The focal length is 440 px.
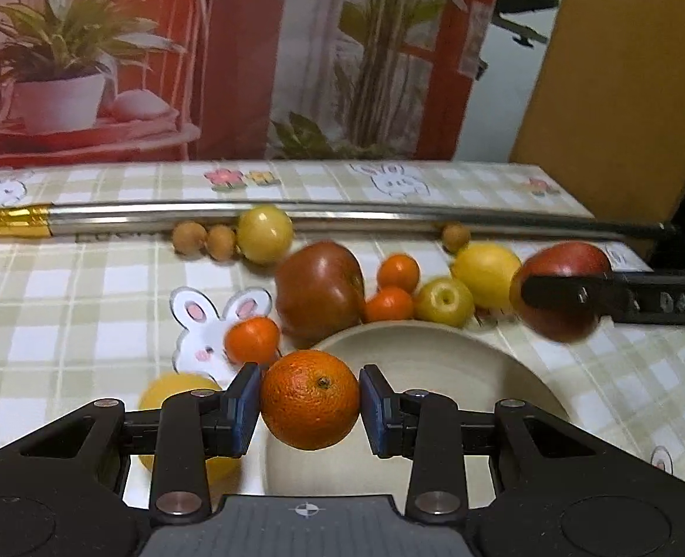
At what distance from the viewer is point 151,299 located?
301mm

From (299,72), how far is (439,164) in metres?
0.267

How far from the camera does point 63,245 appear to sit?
32.1 cm

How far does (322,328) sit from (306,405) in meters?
0.142

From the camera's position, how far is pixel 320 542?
53 mm

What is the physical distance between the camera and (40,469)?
0.058m

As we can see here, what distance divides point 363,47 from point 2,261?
0.608m

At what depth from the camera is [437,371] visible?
29.5 cm

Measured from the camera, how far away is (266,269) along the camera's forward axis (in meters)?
0.355

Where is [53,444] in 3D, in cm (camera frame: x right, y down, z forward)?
(-6.0, 3.6, 7.3)

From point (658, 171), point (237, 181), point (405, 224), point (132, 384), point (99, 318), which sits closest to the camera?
point (132, 384)

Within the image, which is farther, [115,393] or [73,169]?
[73,169]

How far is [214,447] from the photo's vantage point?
3.92 inches

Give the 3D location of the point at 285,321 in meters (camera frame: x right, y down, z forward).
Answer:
(-0.037, 0.028, 0.285)

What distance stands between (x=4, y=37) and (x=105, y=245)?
16.04 inches

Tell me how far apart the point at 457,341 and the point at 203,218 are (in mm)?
228

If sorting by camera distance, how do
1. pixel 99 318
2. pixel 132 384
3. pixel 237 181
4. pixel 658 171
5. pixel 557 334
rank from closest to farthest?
1. pixel 557 334
2. pixel 132 384
3. pixel 99 318
4. pixel 237 181
5. pixel 658 171

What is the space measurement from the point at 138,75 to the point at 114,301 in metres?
0.421

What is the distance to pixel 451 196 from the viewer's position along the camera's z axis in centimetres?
53.1

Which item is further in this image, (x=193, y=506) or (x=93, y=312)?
(x=93, y=312)

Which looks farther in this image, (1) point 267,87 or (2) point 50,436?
(1) point 267,87

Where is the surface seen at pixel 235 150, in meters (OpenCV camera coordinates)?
(-0.177, -0.213, 0.696)

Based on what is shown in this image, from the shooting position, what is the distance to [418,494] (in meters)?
0.065
